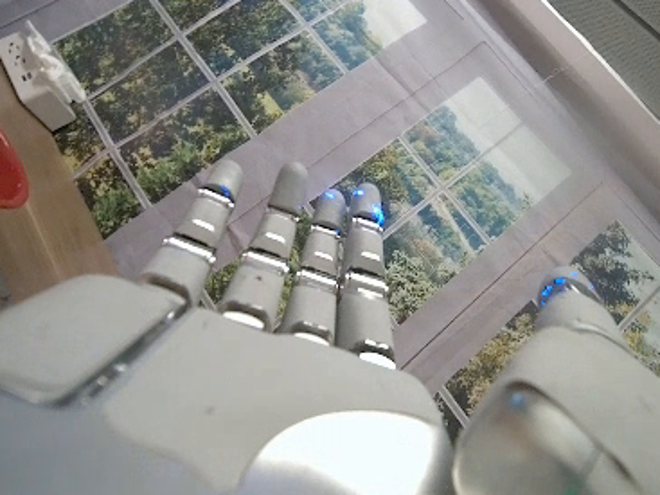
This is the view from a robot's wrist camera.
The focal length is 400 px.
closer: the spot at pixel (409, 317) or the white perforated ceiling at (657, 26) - The spot at pixel (409, 317).
